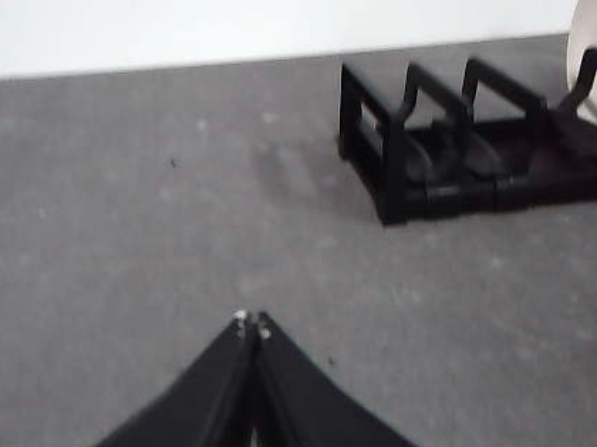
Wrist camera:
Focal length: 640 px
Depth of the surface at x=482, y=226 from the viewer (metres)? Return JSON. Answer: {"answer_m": 0.437}
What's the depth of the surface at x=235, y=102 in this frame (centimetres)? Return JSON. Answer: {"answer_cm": 63.9}
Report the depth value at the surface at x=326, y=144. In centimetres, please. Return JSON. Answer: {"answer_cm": 55.2}
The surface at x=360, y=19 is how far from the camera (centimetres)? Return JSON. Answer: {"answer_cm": 79.0}
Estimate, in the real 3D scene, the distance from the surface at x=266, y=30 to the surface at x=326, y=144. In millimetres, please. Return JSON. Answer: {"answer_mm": 280}
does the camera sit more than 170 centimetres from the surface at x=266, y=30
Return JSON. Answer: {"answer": false}
